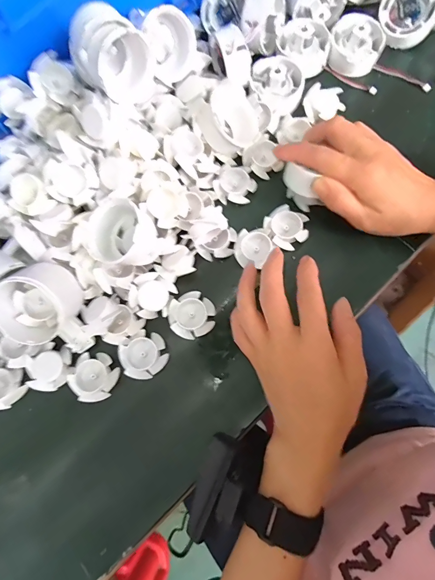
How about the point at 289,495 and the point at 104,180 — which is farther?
the point at 104,180

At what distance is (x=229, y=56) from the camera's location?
0.33 m

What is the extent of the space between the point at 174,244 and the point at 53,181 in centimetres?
11.2

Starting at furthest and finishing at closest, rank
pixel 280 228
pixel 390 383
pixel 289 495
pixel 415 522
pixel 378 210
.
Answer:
pixel 390 383 > pixel 280 228 > pixel 378 210 > pixel 289 495 > pixel 415 522

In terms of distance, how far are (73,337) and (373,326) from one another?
41.2 cm

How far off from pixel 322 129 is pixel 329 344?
7.49 inches

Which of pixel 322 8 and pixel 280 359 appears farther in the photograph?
pixel 322 8

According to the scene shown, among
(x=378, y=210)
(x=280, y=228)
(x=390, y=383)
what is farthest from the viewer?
(x=390, y=383)

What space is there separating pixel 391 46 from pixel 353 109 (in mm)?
84

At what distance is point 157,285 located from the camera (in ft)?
0.99

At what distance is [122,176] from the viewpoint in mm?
304

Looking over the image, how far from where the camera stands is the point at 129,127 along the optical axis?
299 millimetres

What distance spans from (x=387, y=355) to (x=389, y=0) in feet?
1.38

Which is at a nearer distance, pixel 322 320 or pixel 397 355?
pixel 322 320

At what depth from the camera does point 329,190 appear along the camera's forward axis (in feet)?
0.94

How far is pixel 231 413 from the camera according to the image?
12.81 inches

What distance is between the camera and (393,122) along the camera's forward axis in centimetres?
35.0

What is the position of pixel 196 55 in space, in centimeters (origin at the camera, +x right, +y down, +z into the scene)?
(-2.0, -22.5, 32.4)

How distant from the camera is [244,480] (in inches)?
9.84

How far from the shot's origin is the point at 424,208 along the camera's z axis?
0.28 meters

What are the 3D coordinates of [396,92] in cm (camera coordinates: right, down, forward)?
(18.8, -20.7, 35.5)

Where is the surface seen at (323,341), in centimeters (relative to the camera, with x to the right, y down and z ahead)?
(7.8, 3.7, 24.7)

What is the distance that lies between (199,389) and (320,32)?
0.39 metres
